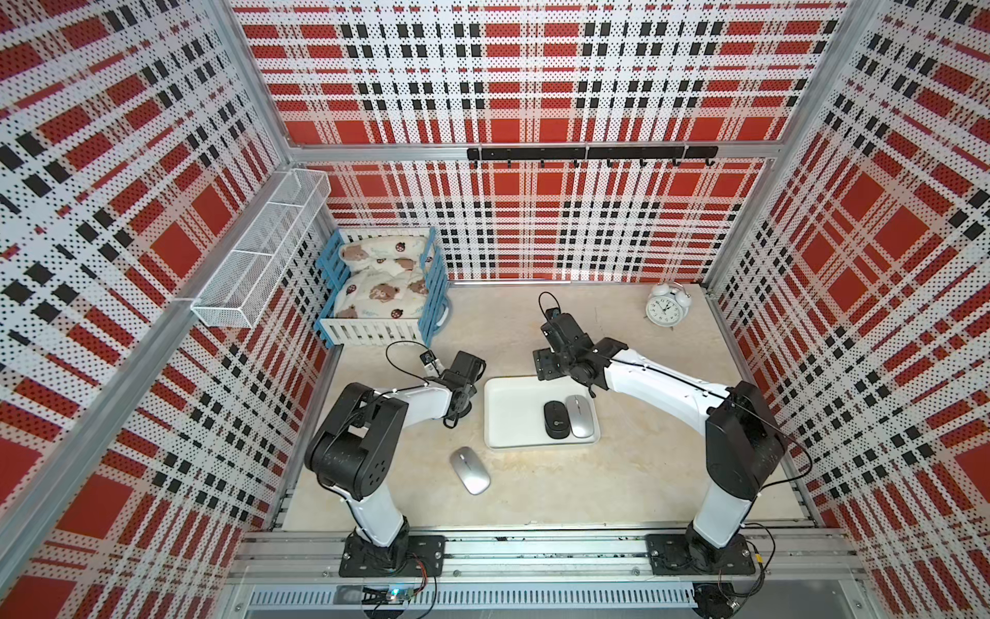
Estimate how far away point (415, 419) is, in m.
0.594
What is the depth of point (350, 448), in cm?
48.7
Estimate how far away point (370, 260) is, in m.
1.154
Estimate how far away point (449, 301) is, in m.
1.189
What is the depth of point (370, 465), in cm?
47.2
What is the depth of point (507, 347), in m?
1.082
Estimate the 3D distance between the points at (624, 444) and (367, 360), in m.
0.720
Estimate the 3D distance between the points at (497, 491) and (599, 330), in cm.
53.1
